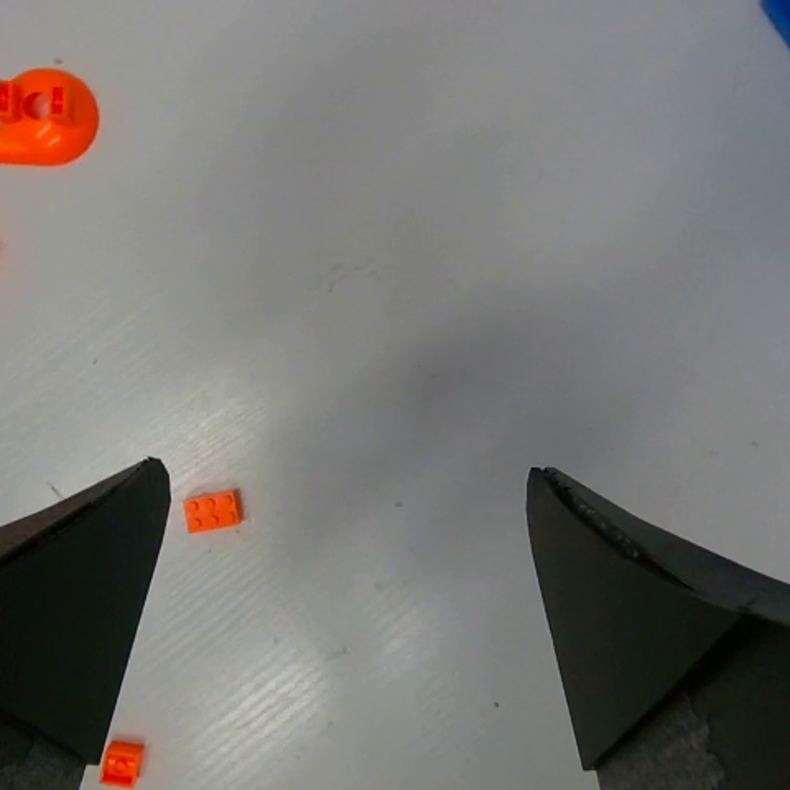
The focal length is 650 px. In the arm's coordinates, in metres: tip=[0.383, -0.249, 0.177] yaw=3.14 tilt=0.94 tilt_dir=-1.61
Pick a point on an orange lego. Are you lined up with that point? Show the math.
Orange lego: at (46, 111)
Going straight down, the gripper lands at: (343, 456)
Gap right in the picture ≈ -0.142 m
Gap up in the picture ≈ 0.161 m
Picture right, in the arm's axes = (cos(yaw), sin(yaw)) = (cos(3.14), sin(3.14)) = (-1.000, 0.002)
Picture up, in the arm's axes = (-sin(yaw), cos(yaw)) = (-0.002, -1.000)
Move = gap right × picture right + gap up × picture up = -0.142 × (-1.000, 0.002) + 0.161 × (-0.002, -1.000) = (0.142, -0.161) m
New position = tip + move = (0.383, -0.249) + (0.142, -0.161) = (0.525, -0.410) m
Length of the move = √(0.142² + (-0.161)²) = 0.215 m
Lined up (within 0.02 m)? 0.215 ≥ 0.02, so no
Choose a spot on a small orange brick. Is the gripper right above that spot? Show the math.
Small orange brick: at (211, 511)
Going straight down, the gripper lands at: (343, 456)
Gap right in the picture ≈ -0.061 m
Gap up in the picture ≈ -0.026 m
Picture right, in the arm's axes = (cos(yaw), sin(yaw)) = (cos(3.14), sin(3.14)) = (-1.000, 0.002)
Picture up, in the arm's axes = (-sin(yaw), cos(yaw)) = (-0.002, -1.000)
Move = gap right × picture right + gap up × picture up = -0.061 × (-1.000, 0.002) + (-0.026) × (-0.002, -1.000) = (0.061, 0.026) m
New position = tip + move = (0.383, -0.249) + (0.061, 0.026) = (0.444, -0.223) m
Length of the move = √(0.061² + 0.026²) = 0.066 m
Lined up (within 0.02 m)? 0.066 ≥ 0.02, so no
